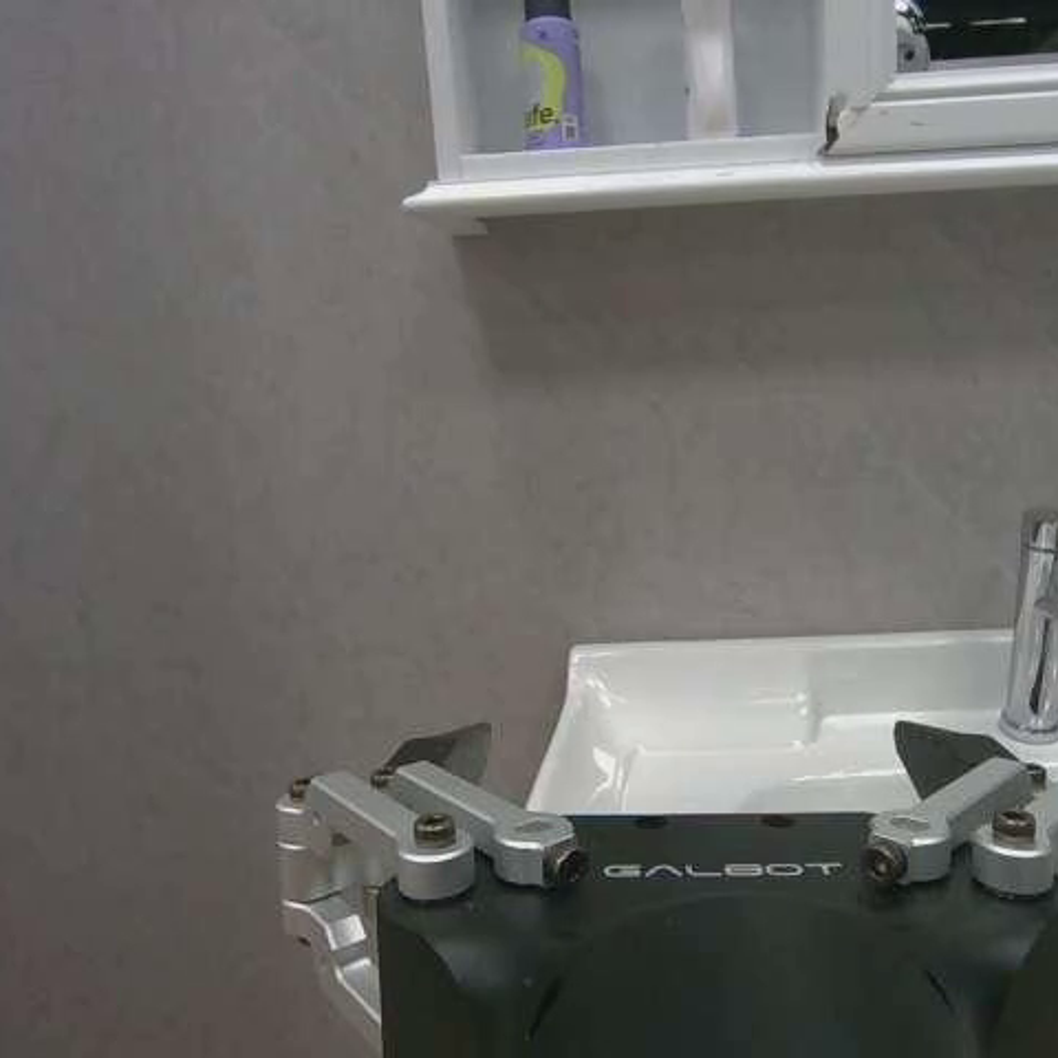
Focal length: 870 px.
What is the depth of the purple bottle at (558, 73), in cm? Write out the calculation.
Actual size ~ 3.8 cm
Edges: (529, 75), (581, 73)
Size in the image = sqrt((581 - 529)**2 + (75 - 73)**2) = 52 px
Depth = focal length * actual size / size in the image = 870 * 3.8 / 52 = 63.6 cm
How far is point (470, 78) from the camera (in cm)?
64.6
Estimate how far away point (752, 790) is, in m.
0.673
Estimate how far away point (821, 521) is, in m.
0.754
